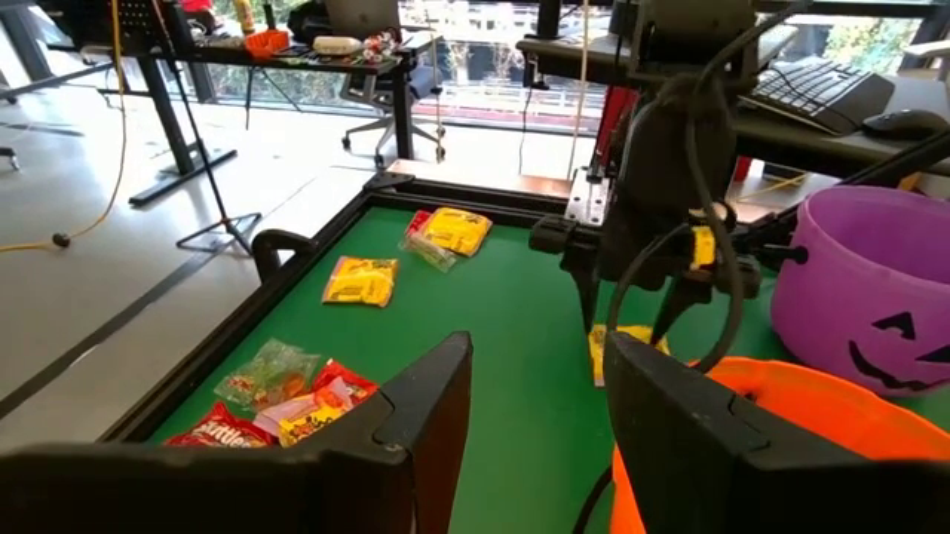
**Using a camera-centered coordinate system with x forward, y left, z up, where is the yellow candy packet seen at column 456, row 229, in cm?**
(62.3, 3.0, 5.5)

